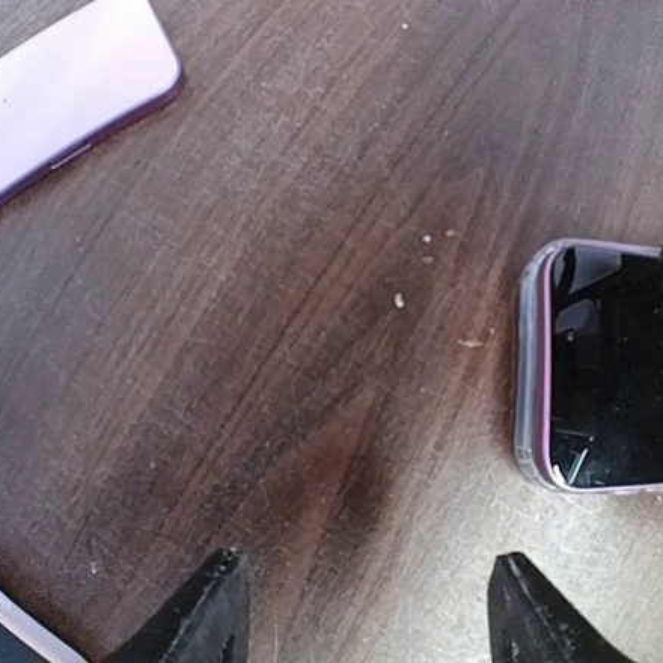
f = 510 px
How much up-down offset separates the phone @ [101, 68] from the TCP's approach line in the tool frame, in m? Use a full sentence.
The vertical component of the phone @ [101, 68]'s offset from the gripper axis, in the wrist image, is 0.107 m up.
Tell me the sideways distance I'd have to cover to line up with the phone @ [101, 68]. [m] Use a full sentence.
The side-to-side move that centers the gripper on the phone @ [101, 68] is 0.101 m left.
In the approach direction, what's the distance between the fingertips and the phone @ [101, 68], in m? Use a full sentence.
Moving straight along its axis, the tool tip reaches the level of the phone @ [101, 68] after 0.119 m.
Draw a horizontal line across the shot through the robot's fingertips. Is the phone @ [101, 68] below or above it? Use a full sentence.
In the shot, the phone @ [101, 68] is above the robot's fingertips.
